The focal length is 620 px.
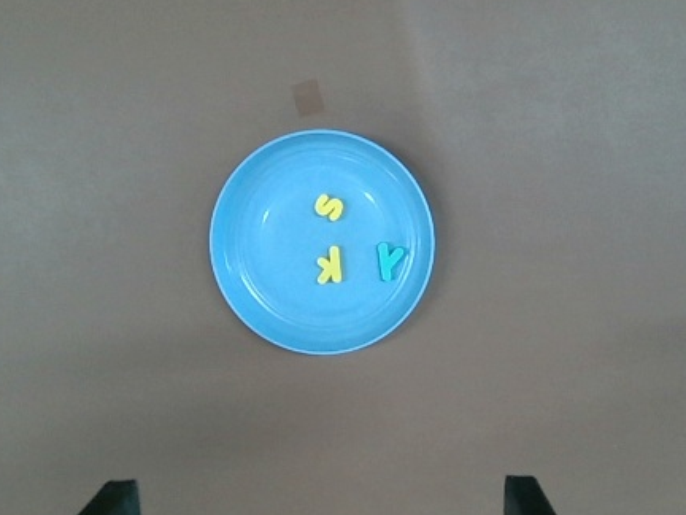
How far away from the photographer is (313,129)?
54.6 cm

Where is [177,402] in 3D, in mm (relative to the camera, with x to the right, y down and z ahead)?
(-157, 138, 589)

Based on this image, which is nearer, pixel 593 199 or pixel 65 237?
pixel 593 199

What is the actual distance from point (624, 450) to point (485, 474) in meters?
0.132

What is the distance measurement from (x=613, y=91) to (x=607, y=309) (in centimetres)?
19.5

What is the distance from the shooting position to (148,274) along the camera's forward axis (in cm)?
57.9

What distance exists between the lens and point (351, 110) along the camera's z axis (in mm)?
552

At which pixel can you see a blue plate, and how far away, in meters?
[264,298], 0.566 meters

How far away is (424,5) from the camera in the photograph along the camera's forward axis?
1.768 feet

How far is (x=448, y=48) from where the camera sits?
541 mm

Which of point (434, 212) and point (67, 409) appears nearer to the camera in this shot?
point (434, 212)

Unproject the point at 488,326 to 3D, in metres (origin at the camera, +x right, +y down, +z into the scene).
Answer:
(0.134, 0.063, 0.561)

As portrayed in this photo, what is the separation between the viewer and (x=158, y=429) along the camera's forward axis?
23.33 inches

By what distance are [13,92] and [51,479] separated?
36.9cm

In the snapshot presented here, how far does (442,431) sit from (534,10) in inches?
15.33

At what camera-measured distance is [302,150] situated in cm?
54.7

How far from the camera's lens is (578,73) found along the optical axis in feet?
1.755

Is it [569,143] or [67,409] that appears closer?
[569,143]
